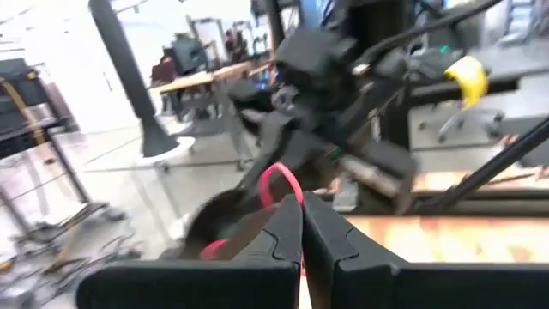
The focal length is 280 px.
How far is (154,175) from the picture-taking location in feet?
10.93

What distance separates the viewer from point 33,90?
6.826ft

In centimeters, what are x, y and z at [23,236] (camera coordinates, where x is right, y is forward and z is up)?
(-218.9, 237.8, -68.6)

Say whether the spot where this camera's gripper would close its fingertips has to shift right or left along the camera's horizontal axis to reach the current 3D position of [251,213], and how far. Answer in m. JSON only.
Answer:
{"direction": "left", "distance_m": 0.029}

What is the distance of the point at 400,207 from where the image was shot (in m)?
0.20

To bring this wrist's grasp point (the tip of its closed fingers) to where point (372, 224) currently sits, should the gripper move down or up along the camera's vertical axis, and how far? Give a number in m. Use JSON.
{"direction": "down", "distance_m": 0.123}

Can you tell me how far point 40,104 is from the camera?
214.2 centimetres

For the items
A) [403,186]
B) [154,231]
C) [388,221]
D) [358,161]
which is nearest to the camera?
[403,186]

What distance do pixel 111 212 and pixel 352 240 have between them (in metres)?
3.01

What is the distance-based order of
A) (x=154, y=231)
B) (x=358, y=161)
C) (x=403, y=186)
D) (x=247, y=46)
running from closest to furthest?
(x=403, y=186)
(x=358, y=161)
(x=154, y=231)
(x=247, y=46)

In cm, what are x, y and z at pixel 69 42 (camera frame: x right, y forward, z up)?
(-313.3, 416.1, 173.5)

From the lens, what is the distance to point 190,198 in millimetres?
2565

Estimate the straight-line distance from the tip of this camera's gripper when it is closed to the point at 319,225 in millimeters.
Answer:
33

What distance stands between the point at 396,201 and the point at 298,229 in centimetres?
14.8

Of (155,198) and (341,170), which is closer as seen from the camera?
(341,170)

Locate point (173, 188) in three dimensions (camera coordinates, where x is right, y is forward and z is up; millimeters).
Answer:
(-1061, 2855, -322)

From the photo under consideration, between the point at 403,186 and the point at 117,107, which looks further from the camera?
the point at 117,107

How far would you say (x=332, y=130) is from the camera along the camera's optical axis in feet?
0.70

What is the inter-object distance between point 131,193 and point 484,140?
11.142ft

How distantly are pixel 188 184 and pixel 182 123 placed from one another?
1.13 m

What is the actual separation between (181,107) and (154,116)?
191.5 centimetres

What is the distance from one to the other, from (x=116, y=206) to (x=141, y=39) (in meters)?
2.45

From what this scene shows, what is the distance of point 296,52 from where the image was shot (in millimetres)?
193

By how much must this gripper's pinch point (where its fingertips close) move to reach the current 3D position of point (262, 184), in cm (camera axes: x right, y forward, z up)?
(-2.1, 10.0, -0.1)

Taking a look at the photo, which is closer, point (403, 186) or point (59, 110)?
point (403, 186)

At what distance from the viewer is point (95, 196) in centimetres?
315.3

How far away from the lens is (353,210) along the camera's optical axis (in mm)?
624
